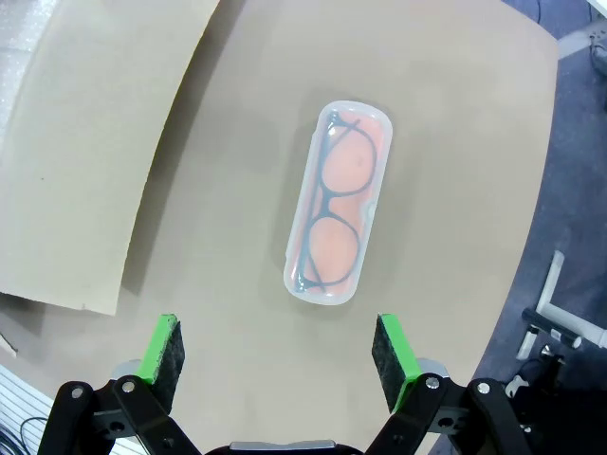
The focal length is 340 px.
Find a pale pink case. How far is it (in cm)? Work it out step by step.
Position in the image: (340, 203)
Edge pixels: (314, 302), (360, 103)
Span in pixels = sqrt((360 - 314)^2 + (302 - 103)^2) = 204 px
Physical span: about 17.5 cm
Depth = focal length * physical span / span in pixels = 340 * 17.5 / 204 = 29.2 cm
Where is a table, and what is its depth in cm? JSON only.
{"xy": [455, 133], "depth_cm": 28.1}
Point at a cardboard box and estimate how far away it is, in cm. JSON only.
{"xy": [86, 142], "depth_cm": 21.3}
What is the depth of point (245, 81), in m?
0.272
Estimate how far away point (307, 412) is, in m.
0.307
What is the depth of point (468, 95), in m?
0.277
